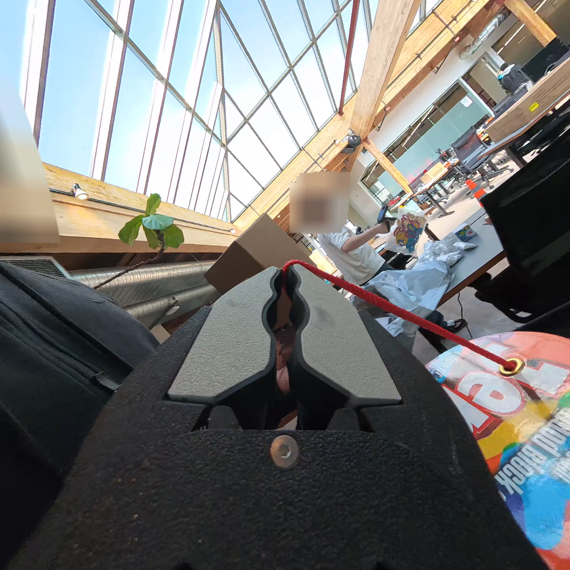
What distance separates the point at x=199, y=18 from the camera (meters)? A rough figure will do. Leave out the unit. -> 4.4
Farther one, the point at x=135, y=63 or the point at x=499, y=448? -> point at x=135, y=63
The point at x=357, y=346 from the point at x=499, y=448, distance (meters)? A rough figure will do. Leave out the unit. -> 0.1
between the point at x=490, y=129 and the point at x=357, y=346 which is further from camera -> point at x=490, y=129
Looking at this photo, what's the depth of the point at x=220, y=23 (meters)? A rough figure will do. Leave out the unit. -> 4.7
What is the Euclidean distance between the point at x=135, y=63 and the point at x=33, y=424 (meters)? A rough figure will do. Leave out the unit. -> 5.1
